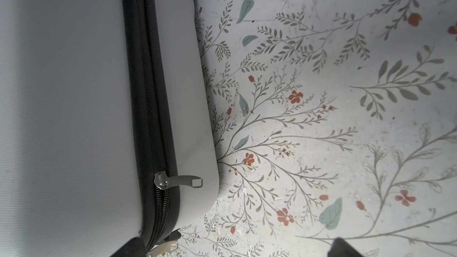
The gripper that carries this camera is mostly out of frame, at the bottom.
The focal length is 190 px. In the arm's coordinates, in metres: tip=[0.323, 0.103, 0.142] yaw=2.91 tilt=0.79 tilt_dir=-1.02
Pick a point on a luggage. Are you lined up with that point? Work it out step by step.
Luggage: at (50, 122)
Where the gripper would land if lowered straight down: (306, 198)
Gap right in the picture ≈ -0.113 m
Gap up in the picture ≈ 0.064 m
Picture right, in the arm's axes = (cos(yaw), sin(yaw)) = (cos(2.91), sin(2.91)) = (-0.973, 0.230)
Picture up, in the arm's axes = (-sin(yaw), cos(yaw)) = (-0.230, -0.973)
Move = gap right × picture right + gap up × picture up = -0.113 × (-0.973, 0.230) + 0.064 × (-0.230, -0.973) = (0.095, -0.088) m
New position = tip + move = (0.323, 0.103) + (0.095, -0.088) = (0.418, 0.015) m
Length of the move = √(0.095² + (-0.088)²) = 0.129 m
Lined up (within 0.02 m)? 0.129 ≥ 0.02, so no
